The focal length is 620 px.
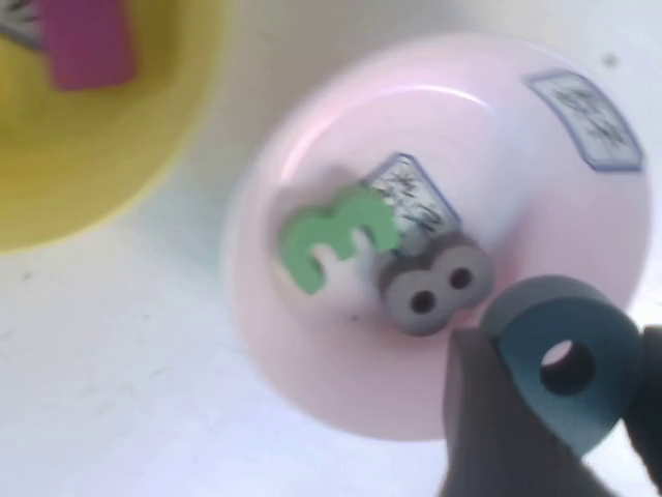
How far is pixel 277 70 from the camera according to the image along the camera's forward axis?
0.642 feet

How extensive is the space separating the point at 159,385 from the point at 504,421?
6.86 inches

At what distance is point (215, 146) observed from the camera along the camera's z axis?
0.663 ft

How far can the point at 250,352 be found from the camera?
181mm

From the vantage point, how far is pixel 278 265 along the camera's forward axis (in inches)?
8.37

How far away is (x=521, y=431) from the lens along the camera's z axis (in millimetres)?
79

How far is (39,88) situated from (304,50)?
8.0cm

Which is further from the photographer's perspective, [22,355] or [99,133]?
[22,355]

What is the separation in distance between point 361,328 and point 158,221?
8.1 cm

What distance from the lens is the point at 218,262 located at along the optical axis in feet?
0.708

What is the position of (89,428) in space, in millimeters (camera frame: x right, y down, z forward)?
(-87, 65, 235)

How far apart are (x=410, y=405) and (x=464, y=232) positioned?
0.062 m

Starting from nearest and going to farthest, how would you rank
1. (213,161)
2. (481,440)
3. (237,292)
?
(481,440), (237,292), (213,161)

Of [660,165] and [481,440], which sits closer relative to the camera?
[481,440]

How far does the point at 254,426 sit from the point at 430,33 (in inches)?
6.10

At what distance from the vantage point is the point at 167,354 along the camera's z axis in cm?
22.7

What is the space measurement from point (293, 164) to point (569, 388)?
0.381ft

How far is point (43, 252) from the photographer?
20.9cm

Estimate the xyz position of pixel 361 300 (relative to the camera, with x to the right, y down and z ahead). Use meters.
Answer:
(0.014, 0.016, 0.225)

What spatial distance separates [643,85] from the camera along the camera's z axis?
209 mm

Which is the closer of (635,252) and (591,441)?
(591,441)

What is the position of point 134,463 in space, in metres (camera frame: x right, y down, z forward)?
(-0.072, 0.080, 0.243)

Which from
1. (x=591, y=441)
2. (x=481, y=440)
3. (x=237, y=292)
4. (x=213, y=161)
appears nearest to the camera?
(x=481, y=440)
